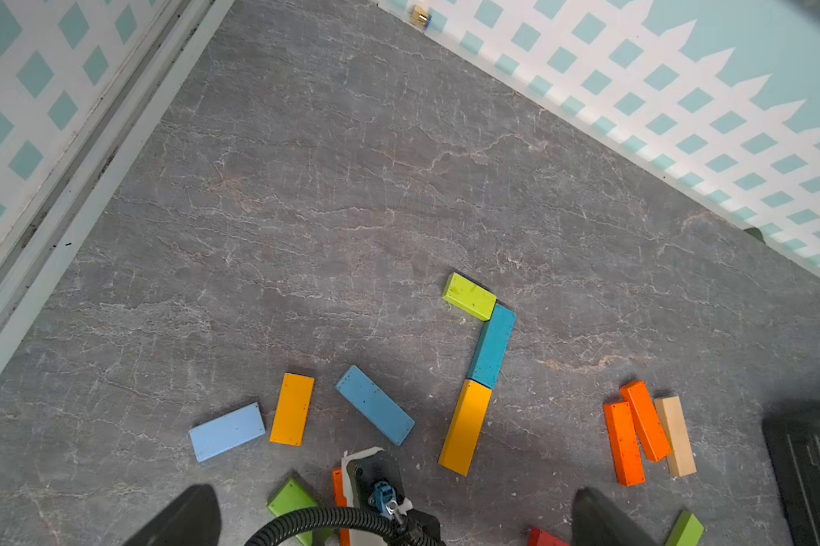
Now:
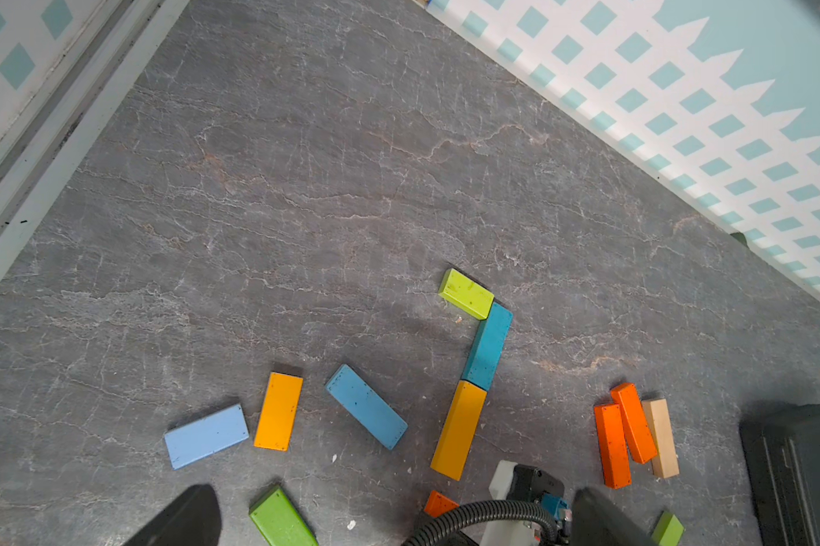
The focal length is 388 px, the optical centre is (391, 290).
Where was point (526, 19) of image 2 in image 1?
[520, 35]
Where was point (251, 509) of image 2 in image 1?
[269, 501]
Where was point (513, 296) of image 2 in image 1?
[517, 297]
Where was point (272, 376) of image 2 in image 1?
[286, 377]
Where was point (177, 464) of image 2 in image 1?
[201, 458]
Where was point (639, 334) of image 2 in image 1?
[649, 332]
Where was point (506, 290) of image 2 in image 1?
[509, 292]
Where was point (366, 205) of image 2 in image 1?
[371, 216]
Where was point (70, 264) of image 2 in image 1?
[107, 280]
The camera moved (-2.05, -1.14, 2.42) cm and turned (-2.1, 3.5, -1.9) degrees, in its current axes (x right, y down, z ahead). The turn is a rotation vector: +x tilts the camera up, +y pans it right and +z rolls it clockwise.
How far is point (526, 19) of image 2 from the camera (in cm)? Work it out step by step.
In image 1: (520, 35)
Lens distortion: small, but non-square pixels can throw off triangulation
Depth ≈ 51.0 cm
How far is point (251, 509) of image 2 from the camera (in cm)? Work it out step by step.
In image 1: (269, 501)
Lens distortion: small, but non-square pixels can throw off triangulation
Depth ≈ 33.1 cm
